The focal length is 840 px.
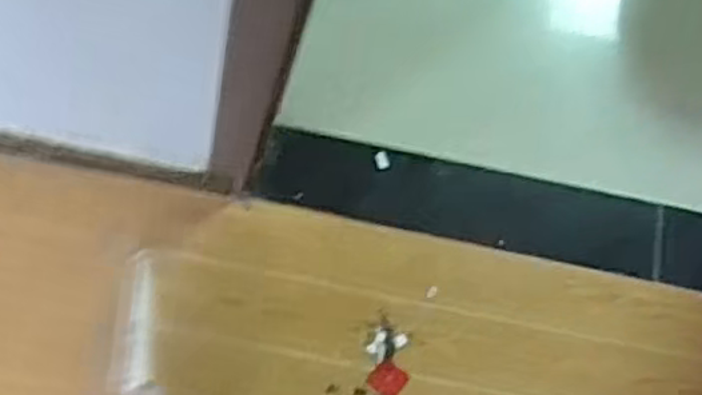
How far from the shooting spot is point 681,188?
1.214 meters

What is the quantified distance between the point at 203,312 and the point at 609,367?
0.531 metres

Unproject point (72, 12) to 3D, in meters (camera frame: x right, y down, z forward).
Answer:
(-0.335, -0.222, 1.001)

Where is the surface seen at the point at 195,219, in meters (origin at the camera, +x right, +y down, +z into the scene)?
(-0.206, 0.029, 1.101)

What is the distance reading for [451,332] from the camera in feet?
3.784

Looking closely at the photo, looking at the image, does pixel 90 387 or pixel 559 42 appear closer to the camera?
pixel 90 387

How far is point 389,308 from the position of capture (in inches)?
45.98

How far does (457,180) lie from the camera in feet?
3.999

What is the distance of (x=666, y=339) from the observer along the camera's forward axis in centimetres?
117.6

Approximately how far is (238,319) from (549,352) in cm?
41.5

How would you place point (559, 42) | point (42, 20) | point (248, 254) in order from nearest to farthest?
point (42, 20)
point (248, 254)
point (559, 42)

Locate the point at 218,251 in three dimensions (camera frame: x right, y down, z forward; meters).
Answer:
(-0.179, 0.073, 1.117)

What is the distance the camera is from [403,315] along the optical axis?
3.824 ft

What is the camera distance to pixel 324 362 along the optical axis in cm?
107.9

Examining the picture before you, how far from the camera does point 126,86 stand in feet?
3.366

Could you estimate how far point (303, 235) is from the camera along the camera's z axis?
45.66 inches

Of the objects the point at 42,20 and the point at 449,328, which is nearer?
the point at 42,20

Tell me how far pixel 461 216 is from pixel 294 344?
0.303m

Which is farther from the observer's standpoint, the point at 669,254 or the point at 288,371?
the point at 669,254

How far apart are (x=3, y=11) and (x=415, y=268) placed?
0.624 metres

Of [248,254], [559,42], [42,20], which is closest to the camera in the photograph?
[42,20]

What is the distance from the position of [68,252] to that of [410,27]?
1.991ft

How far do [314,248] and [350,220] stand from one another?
0.063 m
